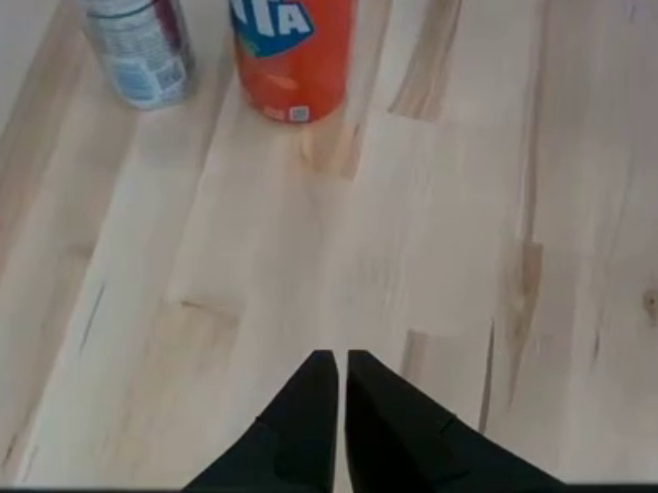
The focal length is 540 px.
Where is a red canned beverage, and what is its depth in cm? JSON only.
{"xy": [290, 22], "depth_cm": 23.7}
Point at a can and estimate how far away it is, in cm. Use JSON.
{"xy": [135, 20], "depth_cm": 25.8}
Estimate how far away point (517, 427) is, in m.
0.27
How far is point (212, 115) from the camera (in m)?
0.32
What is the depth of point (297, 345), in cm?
28.5
